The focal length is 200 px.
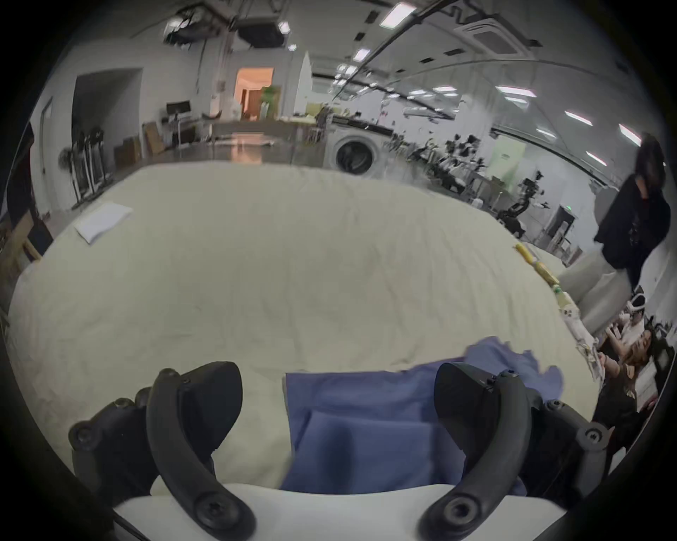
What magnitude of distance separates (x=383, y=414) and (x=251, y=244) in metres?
0.31

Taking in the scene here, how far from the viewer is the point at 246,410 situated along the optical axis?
0.462ft

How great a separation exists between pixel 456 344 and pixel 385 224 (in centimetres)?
31.7

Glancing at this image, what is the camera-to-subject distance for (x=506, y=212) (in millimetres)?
3053

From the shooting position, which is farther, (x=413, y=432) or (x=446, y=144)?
(x=446, y=144)

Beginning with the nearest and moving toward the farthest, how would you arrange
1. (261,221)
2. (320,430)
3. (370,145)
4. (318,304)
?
(320,430) → (318,304) → (261,221) → (370,145)

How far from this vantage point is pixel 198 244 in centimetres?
28.2

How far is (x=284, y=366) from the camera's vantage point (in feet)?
0.61

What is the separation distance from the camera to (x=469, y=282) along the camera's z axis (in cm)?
36.8

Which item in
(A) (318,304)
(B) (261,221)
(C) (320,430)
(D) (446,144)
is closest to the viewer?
(C) (320,430)

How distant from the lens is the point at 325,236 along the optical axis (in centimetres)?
37.5

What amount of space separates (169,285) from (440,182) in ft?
17.29

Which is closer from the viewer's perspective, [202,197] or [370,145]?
[202,197]

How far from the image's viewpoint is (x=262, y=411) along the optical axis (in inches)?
5.70

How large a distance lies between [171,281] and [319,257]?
233mm

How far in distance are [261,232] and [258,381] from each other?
257 mm

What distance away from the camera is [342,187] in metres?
0.61

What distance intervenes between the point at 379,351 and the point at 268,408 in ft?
0.45

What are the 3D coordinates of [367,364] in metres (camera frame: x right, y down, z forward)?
(0.031, 0.105, 0.206)

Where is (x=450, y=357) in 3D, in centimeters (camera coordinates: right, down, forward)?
(15.2, 11.8, 23.0)

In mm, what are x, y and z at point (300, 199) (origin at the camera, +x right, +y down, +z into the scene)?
(-98, -183, 481)

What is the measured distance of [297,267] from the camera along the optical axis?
0.973 ft

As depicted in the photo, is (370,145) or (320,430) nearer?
(320,430)
